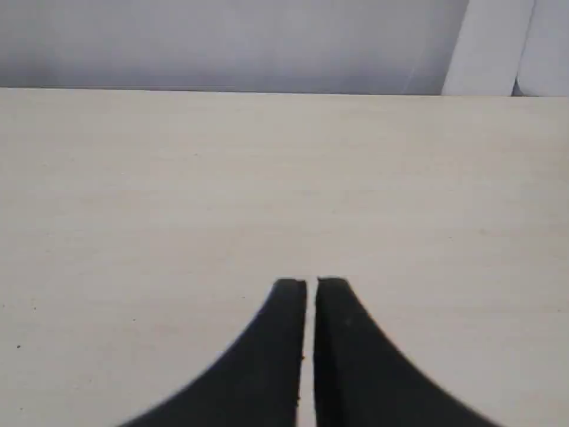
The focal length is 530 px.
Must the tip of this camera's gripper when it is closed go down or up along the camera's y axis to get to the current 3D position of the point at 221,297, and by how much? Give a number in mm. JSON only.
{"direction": "down", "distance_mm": 34}

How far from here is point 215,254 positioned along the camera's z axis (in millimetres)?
406

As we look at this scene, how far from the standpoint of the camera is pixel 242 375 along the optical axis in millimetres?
76

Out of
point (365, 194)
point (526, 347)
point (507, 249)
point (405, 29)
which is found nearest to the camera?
point (526, 347)

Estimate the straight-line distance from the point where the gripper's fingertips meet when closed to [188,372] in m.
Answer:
0.22

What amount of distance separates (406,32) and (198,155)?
1.091ft

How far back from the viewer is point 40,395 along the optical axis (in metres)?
0.30

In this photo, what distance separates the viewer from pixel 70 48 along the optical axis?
2.149 ft

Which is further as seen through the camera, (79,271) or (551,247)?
(551,247)

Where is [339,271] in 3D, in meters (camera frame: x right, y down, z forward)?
(0.041, 0.043, 0.397)

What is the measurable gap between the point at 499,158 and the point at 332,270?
0.28 meters

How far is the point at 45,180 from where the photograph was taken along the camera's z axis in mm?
481

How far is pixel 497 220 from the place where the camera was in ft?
1.52

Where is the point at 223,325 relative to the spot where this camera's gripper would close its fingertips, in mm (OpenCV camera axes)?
(-46, 49, 226)

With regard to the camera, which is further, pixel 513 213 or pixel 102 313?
pixel 513 213

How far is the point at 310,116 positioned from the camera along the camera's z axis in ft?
2.06

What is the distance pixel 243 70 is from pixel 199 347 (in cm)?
44.8

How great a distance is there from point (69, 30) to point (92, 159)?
220mm

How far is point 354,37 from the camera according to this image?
0.68 meters

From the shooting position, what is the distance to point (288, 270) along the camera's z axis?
0.40m

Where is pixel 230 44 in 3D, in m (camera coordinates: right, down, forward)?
(-0.068, -0.214, 0.668)

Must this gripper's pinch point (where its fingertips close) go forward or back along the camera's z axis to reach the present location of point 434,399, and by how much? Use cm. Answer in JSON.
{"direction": "back", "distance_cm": 5.2}

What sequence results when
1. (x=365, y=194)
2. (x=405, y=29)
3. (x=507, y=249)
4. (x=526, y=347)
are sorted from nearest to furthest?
(x=526, y=347)
(x=507, y=249)
(x=365, y=194)
(x=405, y=29)

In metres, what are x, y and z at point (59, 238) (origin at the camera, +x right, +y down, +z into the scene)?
(-0.172, 0.019, 0.415)

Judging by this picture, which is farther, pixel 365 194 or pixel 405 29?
pixel 405 29

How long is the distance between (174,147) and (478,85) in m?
0.42

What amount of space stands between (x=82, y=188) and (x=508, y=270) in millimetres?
362
